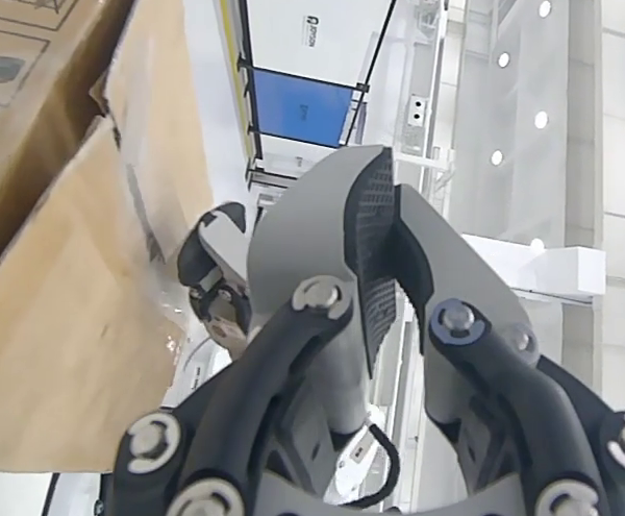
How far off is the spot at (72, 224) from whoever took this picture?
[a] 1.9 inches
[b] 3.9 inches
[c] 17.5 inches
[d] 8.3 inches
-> [d] 8.3 inches
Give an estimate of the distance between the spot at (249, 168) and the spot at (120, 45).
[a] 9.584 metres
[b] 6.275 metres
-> [b] 6.275 metres
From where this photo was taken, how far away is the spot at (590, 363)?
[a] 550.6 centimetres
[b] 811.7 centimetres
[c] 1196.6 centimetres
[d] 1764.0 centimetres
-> [b] 811.7 centimetres
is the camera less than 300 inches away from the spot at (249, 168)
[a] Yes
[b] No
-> [a] Yes
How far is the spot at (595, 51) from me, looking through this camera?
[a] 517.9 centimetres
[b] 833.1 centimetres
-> [b] 833.1 centimetres
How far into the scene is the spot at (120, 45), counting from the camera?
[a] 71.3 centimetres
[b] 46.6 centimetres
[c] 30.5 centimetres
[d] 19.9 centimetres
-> [d] 19.9 centimetres
